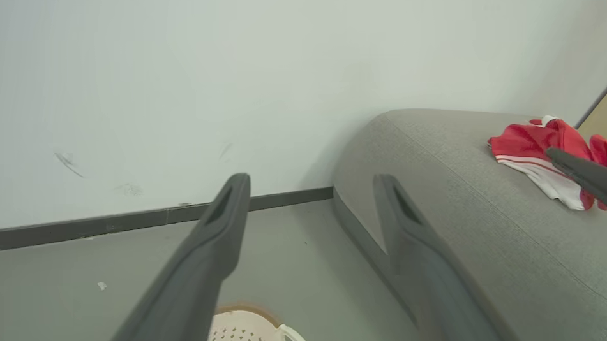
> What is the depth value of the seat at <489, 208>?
487 millimeters
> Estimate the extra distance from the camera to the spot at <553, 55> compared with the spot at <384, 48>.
357 millimeters
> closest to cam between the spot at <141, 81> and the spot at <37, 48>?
the spot at <37, 48>
